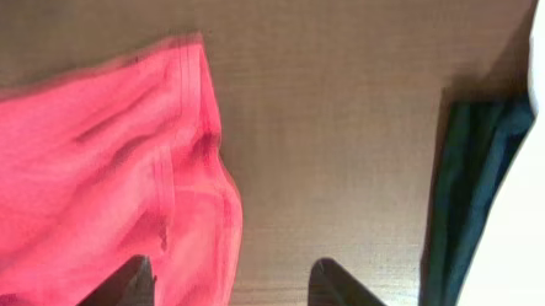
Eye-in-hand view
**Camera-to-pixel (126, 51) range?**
0.306 m

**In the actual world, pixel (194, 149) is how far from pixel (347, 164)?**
0.118 m

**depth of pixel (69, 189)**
0.301 m

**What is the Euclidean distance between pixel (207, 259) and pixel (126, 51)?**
0.178 m

